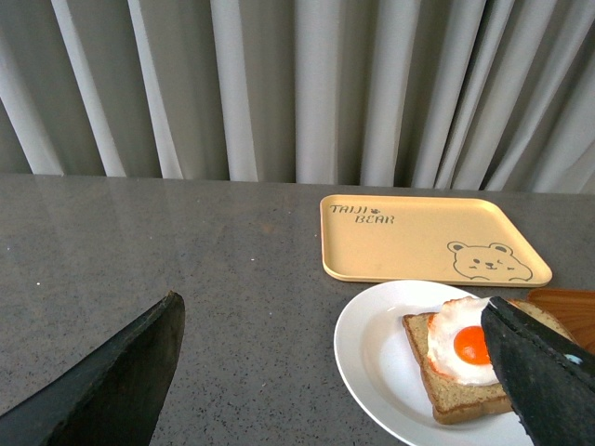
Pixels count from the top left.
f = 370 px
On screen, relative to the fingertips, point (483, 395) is lower.
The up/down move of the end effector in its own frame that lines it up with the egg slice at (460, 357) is 8 inches down.
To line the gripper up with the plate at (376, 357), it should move 3 inches to the right and 9 inches down.
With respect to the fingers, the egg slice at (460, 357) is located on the right.
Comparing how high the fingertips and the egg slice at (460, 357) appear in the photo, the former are higher.
